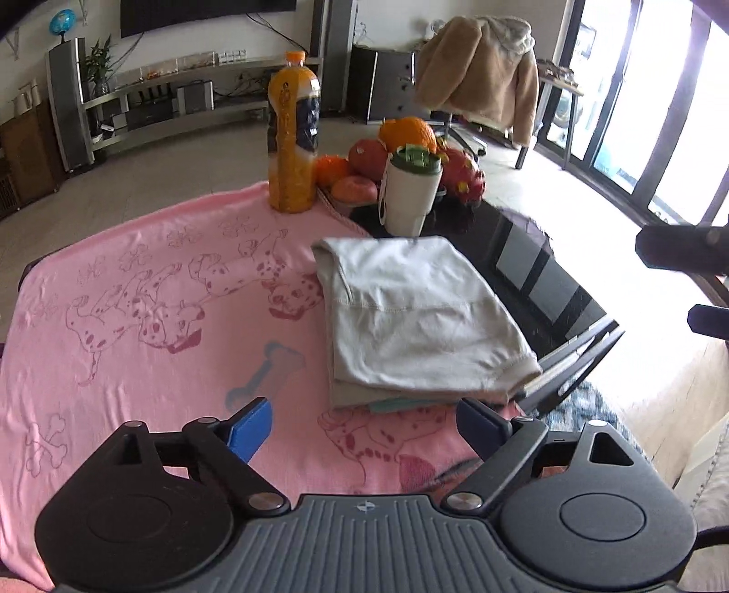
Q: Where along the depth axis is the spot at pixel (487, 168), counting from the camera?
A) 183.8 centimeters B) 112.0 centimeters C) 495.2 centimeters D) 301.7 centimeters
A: A
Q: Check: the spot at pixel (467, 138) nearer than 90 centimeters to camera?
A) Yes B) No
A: B
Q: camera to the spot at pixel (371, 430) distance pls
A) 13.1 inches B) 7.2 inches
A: A
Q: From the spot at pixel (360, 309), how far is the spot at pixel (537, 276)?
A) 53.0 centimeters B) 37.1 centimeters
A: B
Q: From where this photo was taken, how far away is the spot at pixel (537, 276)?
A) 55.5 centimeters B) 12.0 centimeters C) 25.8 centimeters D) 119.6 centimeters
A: A
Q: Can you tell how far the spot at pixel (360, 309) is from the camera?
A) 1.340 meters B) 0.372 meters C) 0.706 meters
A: B
